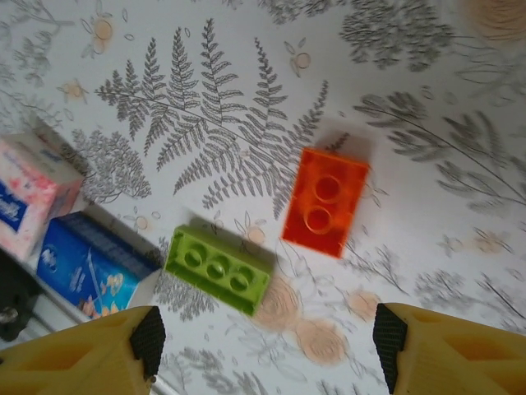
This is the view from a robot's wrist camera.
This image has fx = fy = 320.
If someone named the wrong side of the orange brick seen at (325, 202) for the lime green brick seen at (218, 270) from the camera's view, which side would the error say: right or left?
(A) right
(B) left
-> A
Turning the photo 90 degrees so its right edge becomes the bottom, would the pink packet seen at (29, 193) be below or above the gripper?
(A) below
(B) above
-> B
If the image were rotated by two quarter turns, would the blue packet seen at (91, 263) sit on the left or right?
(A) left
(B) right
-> B
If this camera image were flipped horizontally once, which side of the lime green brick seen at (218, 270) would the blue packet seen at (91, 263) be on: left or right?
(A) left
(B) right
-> B
